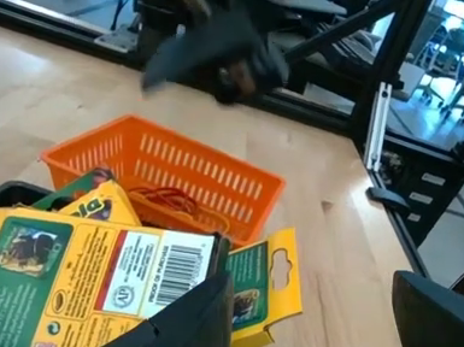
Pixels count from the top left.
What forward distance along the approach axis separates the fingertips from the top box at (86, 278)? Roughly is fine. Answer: around 0.06 metres
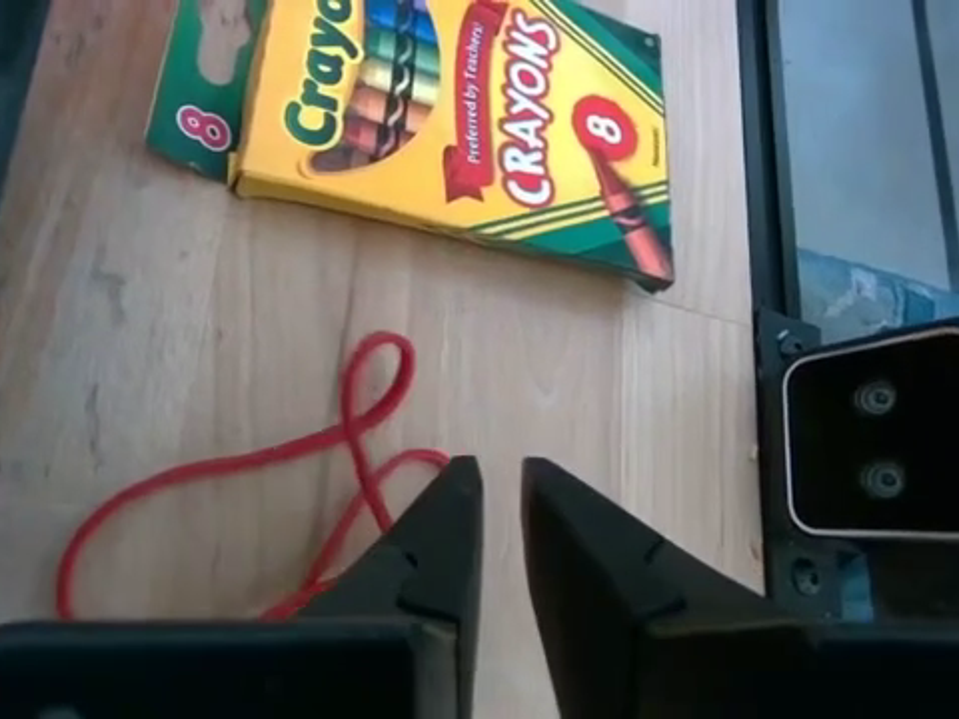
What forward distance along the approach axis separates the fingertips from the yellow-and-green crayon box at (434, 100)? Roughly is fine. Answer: around 0.05 metres
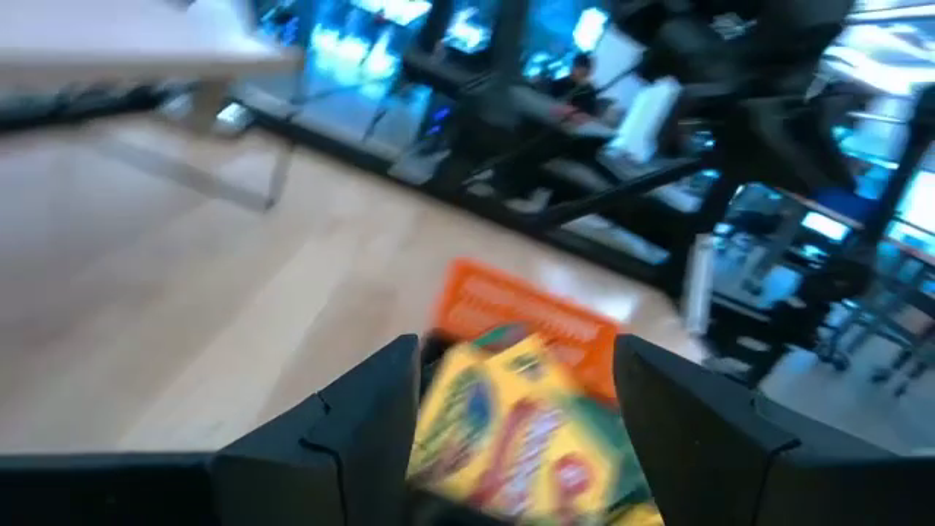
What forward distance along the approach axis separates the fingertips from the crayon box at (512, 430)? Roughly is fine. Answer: around 0.10 metres
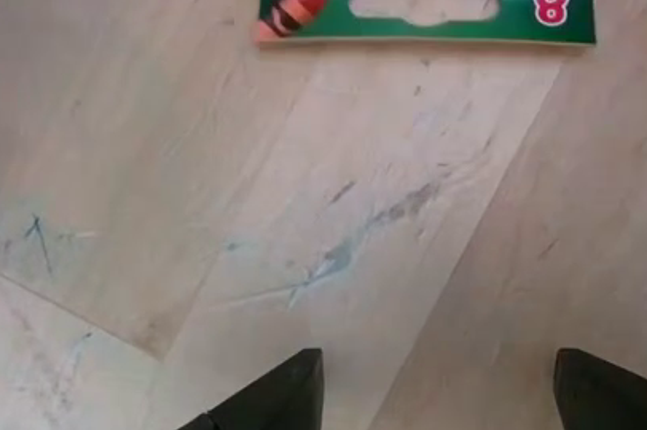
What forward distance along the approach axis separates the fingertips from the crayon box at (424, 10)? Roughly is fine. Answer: around 0.02 metres
